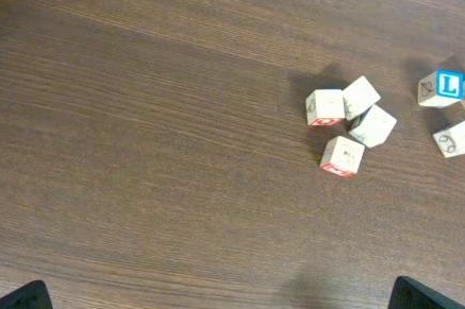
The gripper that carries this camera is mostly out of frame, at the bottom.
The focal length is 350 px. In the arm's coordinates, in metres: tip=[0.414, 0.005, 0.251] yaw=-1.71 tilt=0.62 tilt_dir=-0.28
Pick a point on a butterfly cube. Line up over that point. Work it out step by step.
Butterfly cube: pixel (441, 85)
Going straight down, the gripper lands at: (196, 249)
Gap right in the image ~ 0.260 m
Gap up in the image ~ 0.178 m
Image right, in the arm's axes = (cos(yaw), sin(yaw)) = (cos(-1.71), sin(-1.71)) = (-0.139, -0.990)
Image up, in the arm's axes = (-sin(yaw), cos(yaw)) = (0.990, -0.139)
Move = gap right * image right + gap up * image up = 0.260 * (-0.139, -0.990) + 0.178 * (0.990, -0.139) = (0.140, -0.282) m
Target = tip + move = (0.414, 0.005) + (0.140, -0.282) = (0.554, -0.277) m
Length of the move = sqrt(0.140**2 + (-0.282)**2) = 0.315 m
Lined up to begin with (within 0.02 m)? 0.315 >= 0.02, so no
